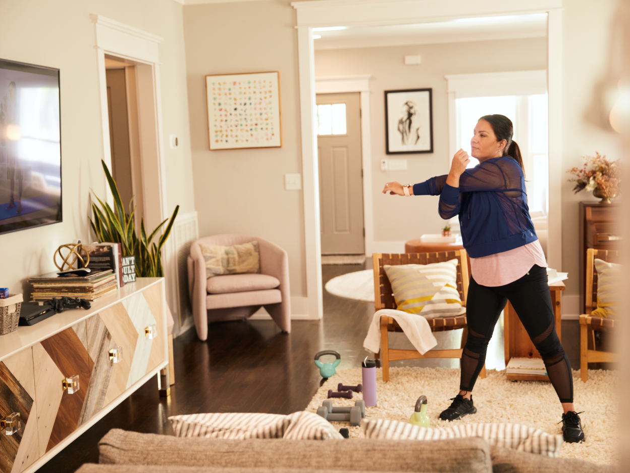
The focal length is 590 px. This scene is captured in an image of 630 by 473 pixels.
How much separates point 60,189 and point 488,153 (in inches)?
86.2

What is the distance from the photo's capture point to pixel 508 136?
103 inches

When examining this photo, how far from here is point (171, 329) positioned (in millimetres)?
3663

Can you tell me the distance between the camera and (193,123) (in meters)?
5.03

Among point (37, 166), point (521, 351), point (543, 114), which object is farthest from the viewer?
point (543, 114)

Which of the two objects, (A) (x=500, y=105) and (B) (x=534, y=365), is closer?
(B) (x=534, y=365)

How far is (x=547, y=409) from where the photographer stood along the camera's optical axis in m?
2.93

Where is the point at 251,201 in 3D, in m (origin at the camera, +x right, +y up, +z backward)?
(-0.54, 0.30, -5.05)

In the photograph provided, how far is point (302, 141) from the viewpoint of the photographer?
4875mm

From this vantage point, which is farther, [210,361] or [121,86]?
[121,86]

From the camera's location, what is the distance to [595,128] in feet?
14.8

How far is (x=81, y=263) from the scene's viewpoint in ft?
10.4

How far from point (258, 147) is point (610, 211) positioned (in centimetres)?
273

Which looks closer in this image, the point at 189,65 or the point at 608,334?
the point at 608,334

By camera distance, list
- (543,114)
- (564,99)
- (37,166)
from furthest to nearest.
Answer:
(543,114)
(564,99)
(37,166)

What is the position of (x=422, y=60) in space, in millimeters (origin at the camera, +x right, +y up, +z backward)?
(1358, 2218, -7478)

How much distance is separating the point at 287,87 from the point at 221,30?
734 mm

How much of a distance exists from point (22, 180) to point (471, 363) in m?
2.28

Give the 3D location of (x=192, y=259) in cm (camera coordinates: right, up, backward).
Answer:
(-94, -18, -456)

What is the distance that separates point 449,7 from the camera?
460cm

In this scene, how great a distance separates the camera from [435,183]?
2.71m

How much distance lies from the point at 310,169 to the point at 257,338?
4.74ft

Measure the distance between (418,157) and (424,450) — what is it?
680 centimetres
